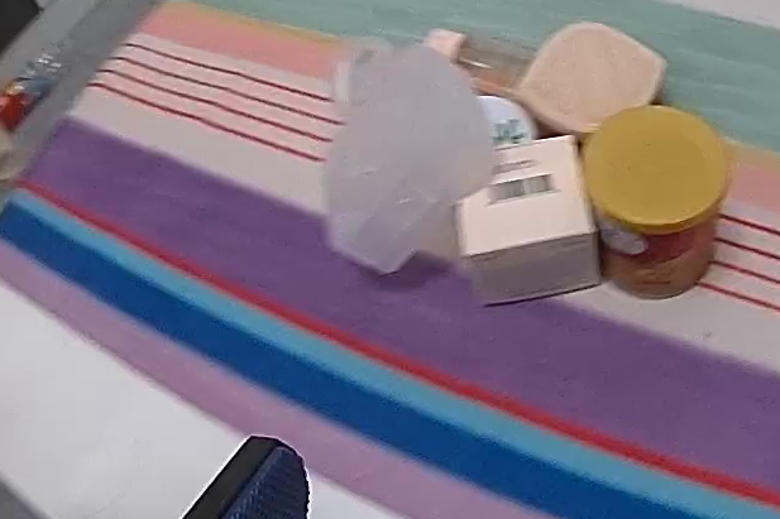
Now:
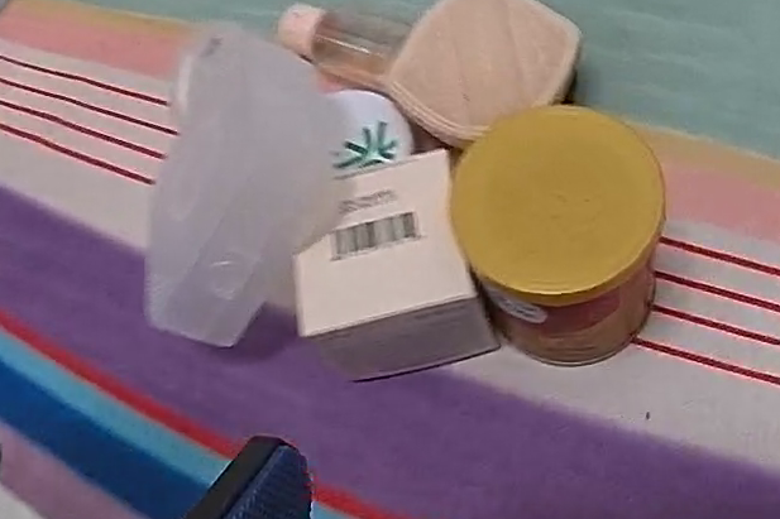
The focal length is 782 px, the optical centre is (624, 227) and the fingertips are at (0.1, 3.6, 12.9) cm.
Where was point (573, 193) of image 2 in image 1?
[669, 161]
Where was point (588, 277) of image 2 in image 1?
[681, 214]
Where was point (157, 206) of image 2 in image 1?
[336, 167]
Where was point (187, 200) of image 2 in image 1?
[371, 159]
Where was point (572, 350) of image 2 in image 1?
[655, 282]
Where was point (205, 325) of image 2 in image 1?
[379, 251]
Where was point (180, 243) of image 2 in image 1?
[366, 189]
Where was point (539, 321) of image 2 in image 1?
[638, 252]
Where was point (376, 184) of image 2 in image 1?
[520, 155]
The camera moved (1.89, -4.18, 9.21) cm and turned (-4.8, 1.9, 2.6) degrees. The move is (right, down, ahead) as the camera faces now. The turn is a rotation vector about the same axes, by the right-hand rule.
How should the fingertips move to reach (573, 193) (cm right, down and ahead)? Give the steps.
Same point in image 1: (669, 161)
Lens distortion: small
Without the rotation = (669, 161) rotated by (4.8, -1.9, -2.6) degrees = (639, 93)
Shift in y = 93 - 193 = -100 px
Pixels from centre = 93 - 227 = -134 px
Depth = (focal length * move down - pixels from centre * move ahead) / shift = (782 * (-4.18) - (-134) * 9.21) / (-100) = (-3268.76 - (-1234.14)) / (-100) = -2034.62 / (-100) = 20.3 cm
Right of the camera = (x - centre x) * depth / focal length = (573 - 624) * 20.3 / 782 = -1.3 cm
Down from the camera = (y - centre y) * depth / focal length = (193 - 227) * 20.3 / 782 = -0.9 cm
Offset = (right, down, depth) - fingertips = (-1.3, -0.9, 20.3) - (0.1, 3.6, 12.9) = (-1.4, -4.5, 7.4) cm
Between the fingers? no
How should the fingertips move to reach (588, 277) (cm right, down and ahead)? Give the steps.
Same point in image 1: (681, 214)
Lens distortion: small
Without the rotation = (681, 214) rotated by (4.8, -1.9, -2.6) degrees = (653, 146)
Shift in y = 146 - 277 = -131 px
Pixels from centre = 146 - 227 = -81 px
Depth = (focal length * move down - pixels from centre * move ahead) / shift = (782 * (-4.18) - (-81) * 9.21) / (-131) = (-3268.76 - (-746.01)) / (-131) = -2522.75 / (-131) = 19.3 cm
Right of the camera = (x - centre x) * depth / focal length = (588 - 624) * 19.3 / 782 = -0.9 cm
Down from the camera = (y - centre y) * depth / focal length = (277 - 227) * 19.3 / 782 = 1.2 cm
Offset = (right, down, depth) - fingertips = (-0.9, 1.2, 19.3) - (0.1, 3.6, 12.9) = (-1.0, -2.4, 6.4) cm
Between the fingers? no
